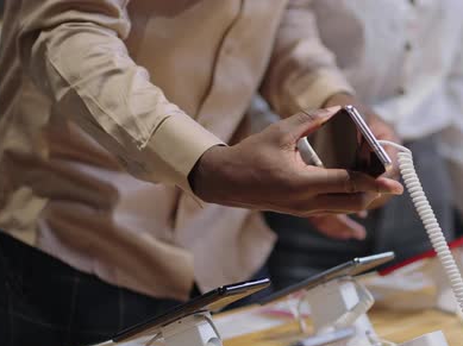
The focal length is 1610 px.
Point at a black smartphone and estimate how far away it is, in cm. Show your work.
Position in the image: (194, 307)
Endpoints: (112, 339), (269, 280)
Apparent size = √((269 − 112)² + (339 − 280)²) = 168 px
True size ≈ 14.8 cm
Depth = focal length × true size ÷ apparent size = 1610 × 14.8 ÷ 168 = 141.8 cm
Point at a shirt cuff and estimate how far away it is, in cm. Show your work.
Position in the image: (179, 149)
Endpoints: (162, 181), (193, 119)
Apparent size = √((193 − 162)² + (181 − 119)²) = 69 px
True size ≈ 6.2 cm
Depth = focal length × true size ÷ apparent size = 1610 × 6.2 ÷ 69 = 144.7 cm
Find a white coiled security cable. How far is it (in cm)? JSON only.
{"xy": [442, 251], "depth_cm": 142.1}
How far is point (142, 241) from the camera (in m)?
1.765
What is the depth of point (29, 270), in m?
1.751
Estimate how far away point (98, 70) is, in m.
1.476
